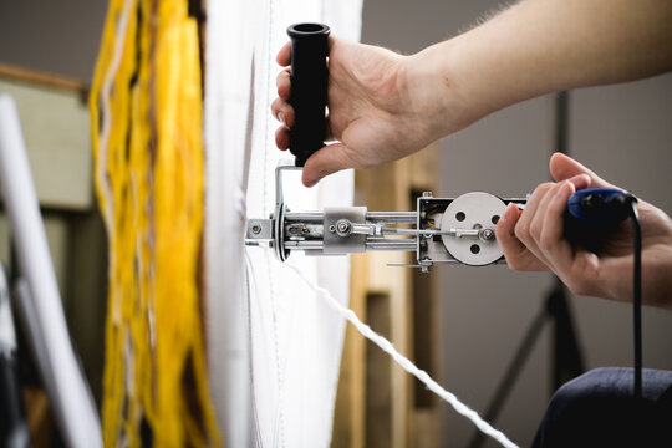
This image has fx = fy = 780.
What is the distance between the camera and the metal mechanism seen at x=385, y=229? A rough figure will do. 688 millimeters
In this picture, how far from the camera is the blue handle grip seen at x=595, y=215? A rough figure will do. 596 millimeters
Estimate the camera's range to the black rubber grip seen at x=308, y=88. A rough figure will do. 719 millimeters
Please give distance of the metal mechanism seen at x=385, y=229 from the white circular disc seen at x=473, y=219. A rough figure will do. 78 millimeters
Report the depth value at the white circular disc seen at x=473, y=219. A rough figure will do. 678 millimeters
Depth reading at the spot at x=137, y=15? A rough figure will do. 929 millimeters
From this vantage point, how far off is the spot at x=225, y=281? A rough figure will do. 761 millimeters
